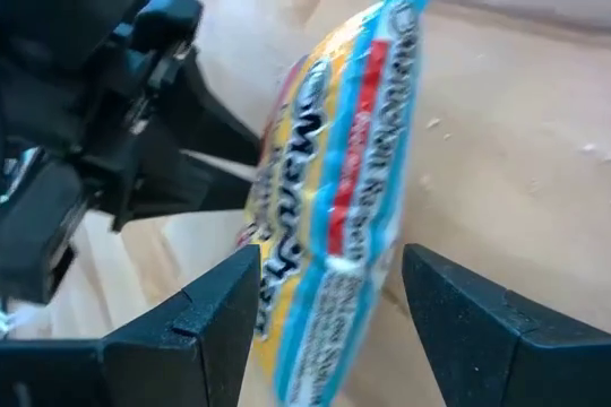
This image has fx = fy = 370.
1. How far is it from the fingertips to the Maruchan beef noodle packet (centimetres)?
5.3
